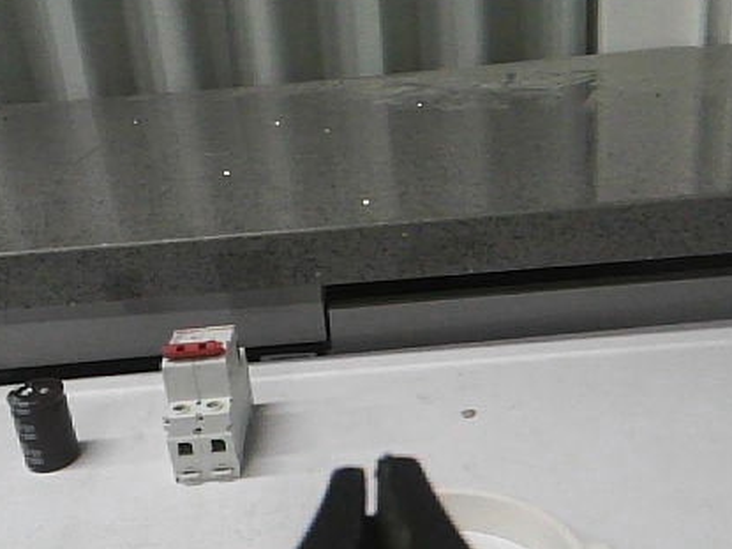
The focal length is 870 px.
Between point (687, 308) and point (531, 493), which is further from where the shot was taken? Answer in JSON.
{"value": "point (687, 308)"}
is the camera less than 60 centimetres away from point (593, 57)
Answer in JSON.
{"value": false}
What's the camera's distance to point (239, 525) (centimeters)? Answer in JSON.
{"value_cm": 43.8}
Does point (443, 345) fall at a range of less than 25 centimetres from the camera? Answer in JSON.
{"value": false}
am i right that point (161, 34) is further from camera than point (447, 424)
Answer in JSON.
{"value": true}
